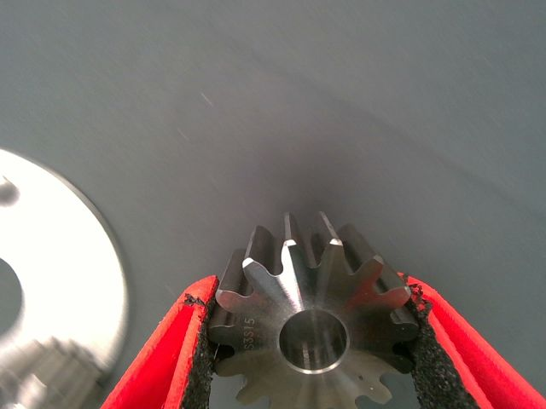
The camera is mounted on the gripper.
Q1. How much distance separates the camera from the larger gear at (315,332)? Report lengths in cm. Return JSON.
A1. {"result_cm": 7.6}

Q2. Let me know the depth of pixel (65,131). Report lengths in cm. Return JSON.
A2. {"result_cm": 14.6}

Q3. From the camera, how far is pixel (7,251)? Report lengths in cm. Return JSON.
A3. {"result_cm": 14.9}

